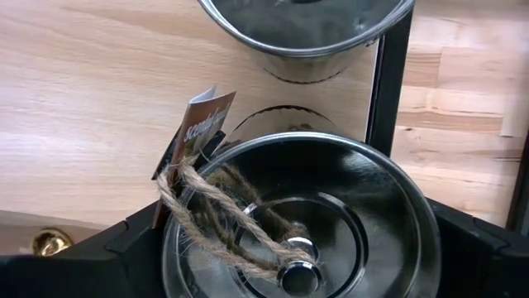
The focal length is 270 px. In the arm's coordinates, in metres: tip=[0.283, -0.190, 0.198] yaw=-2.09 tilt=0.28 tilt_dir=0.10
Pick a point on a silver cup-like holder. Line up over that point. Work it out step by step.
Silver cup-like holder: at (331, 206)
Where the gripper would land: (296, 196)
Offset right in the image ≈ 0.013 m
Offset up in the image ≈ 0.006 m (measured in the arm's xy plane; from this camera angle, the point appears below the landing spot)
Image right, in the arm's axes = (cos(yaw), sin(yaw)) = (cos(-2.09), sin(-2.09)) = (-0.496, -0.868)
Image up, in the arm's axes = (-sin(yaw), cos(yaw)) = (0.868, -0.496)
Move = offset right × image right + offset up × image up = 0.013 × (-0.496, -0.868) + 0.006 × (0.868, -0.496) = (-0.001, -0.014) m
Goal = tip + move = (0.283, -0.190) + (-0.001, -0.014) = (0.282, -0.204) m
Length of the move = √((-0.001)² + (-0.014)²) = 0.014 m
Lined up already (within 0.02 m)? 0.014 < 0.02, so yes
